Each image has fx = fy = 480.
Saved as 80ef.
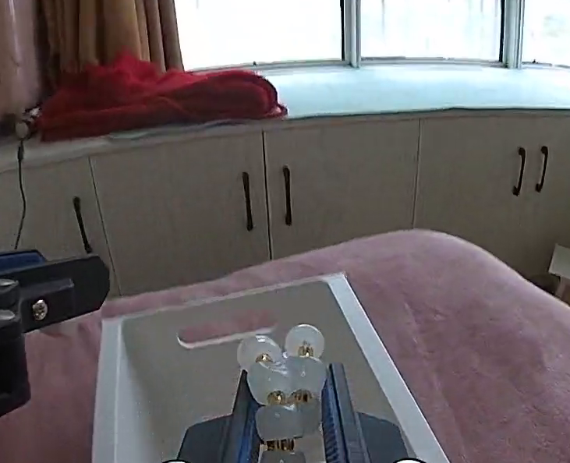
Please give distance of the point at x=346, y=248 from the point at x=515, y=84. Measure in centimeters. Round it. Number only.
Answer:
110
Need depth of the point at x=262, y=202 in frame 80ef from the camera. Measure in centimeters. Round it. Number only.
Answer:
101
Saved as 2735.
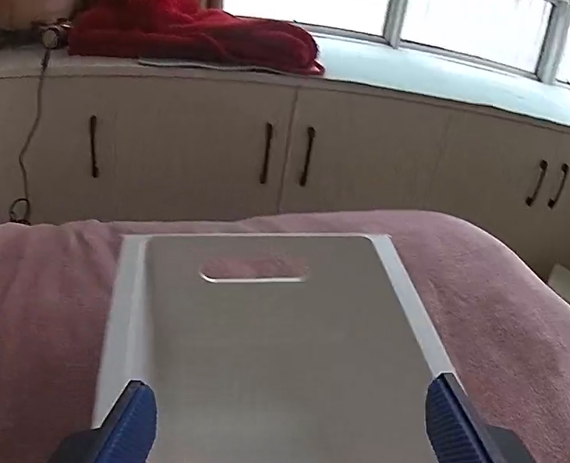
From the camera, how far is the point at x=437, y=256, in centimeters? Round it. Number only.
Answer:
47
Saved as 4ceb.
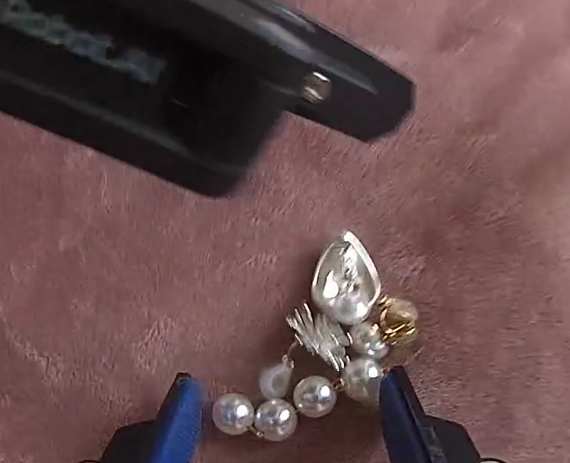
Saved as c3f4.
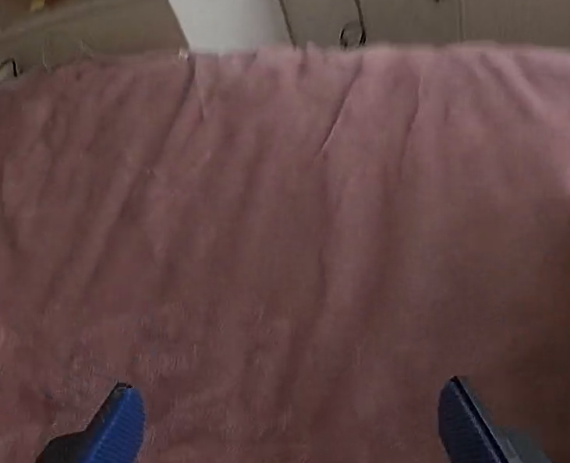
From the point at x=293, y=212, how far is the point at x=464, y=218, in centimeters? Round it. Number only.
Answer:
12
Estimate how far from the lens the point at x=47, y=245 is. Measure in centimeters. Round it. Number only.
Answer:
40
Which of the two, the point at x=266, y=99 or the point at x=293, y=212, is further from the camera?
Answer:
point at x=266, y=99
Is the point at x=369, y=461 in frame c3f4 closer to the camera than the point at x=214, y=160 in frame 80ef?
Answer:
Yes.
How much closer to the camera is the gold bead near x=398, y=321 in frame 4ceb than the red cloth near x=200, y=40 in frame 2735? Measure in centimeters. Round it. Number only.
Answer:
72
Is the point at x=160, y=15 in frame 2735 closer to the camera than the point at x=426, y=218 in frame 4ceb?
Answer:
No.
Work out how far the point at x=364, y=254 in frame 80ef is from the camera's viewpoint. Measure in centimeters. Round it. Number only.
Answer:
56
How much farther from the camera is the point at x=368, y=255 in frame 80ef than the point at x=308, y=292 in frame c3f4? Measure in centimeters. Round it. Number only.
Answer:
26
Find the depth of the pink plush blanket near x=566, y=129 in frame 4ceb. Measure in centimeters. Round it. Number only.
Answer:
16
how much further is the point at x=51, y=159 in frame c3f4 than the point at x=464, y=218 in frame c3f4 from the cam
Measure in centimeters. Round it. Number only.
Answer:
20
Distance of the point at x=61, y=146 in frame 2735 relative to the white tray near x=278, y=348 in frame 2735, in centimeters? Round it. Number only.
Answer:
74
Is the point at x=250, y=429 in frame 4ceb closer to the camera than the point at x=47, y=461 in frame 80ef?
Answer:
Yes.
